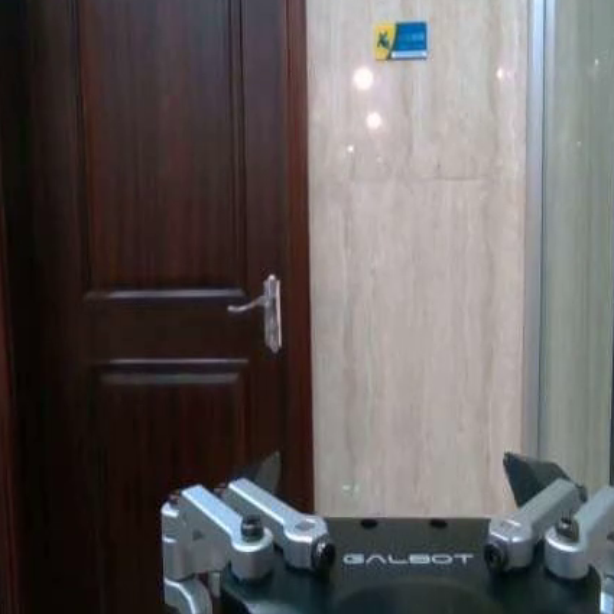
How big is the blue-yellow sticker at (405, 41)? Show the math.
Actual size ≈ 12.0 cm
Edges: (374, 41), (426, 41)
Size in the image = 426 - 374 = 52 px
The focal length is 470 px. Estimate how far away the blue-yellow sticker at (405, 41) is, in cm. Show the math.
Depth = focal length * actual size / size in the image = 470 * 12.0 / 52 = 108.5 cm
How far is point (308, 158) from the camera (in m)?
1.093
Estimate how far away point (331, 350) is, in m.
1.128
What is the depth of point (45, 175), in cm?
122.2
